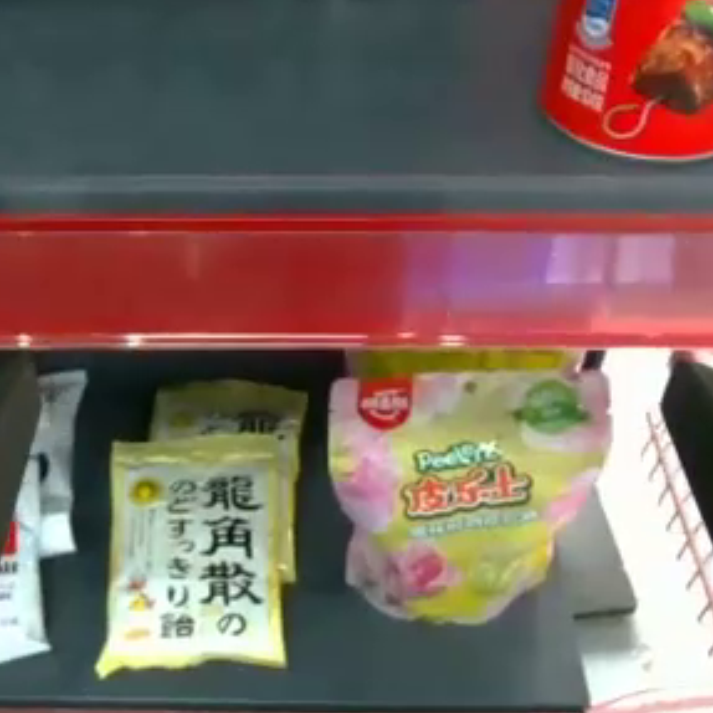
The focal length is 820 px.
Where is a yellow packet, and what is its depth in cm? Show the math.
Pixel: (197, 488)
Endpoints: (111, 557), (275, 554)
Apparent span = sqrt((275 - 111)**2 + (557 - 554)**2) = 164 px
Physical span ~ 12.1 cm
Depth = focal length * physical span / apparent span = 820 * 12.1 / 164 = 60.5 cm
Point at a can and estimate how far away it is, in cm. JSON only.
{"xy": [672, 31], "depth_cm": 21.5}
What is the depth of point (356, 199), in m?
0.233
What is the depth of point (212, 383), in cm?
72.4
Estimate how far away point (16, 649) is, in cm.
57.9
